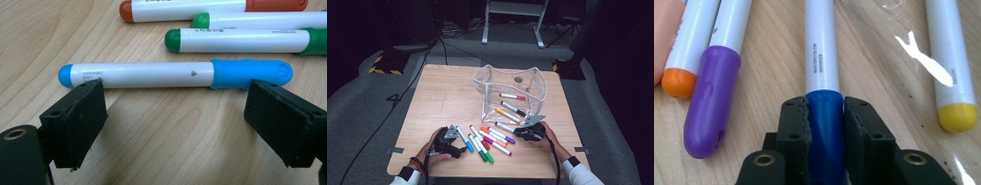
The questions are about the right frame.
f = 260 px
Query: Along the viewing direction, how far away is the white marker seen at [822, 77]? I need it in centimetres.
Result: It's 10 centimetres away.
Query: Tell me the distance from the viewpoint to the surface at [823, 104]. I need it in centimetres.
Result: Depth: 9 centimetres.
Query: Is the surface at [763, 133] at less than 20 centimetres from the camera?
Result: yes
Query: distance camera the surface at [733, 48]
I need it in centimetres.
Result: Roughly 11 centimetres from the viewpoint.
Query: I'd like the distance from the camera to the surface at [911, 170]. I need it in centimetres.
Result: Somewhere near 6 centimetres.
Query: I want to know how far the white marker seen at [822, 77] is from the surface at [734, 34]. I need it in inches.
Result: About 2 inches.
